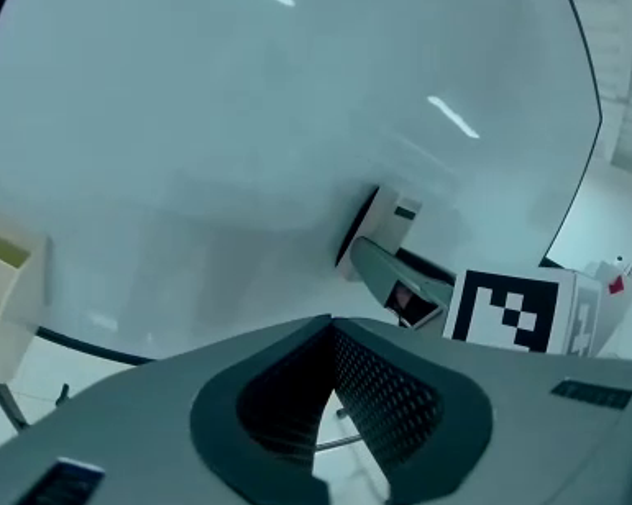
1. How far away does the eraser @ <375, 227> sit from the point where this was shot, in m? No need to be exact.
0.24
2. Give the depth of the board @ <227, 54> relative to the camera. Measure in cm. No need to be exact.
15
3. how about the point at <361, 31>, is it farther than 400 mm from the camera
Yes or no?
No.
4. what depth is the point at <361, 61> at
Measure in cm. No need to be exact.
18
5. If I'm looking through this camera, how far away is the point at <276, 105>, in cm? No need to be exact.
18
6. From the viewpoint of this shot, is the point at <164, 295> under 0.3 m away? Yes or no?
Yes.
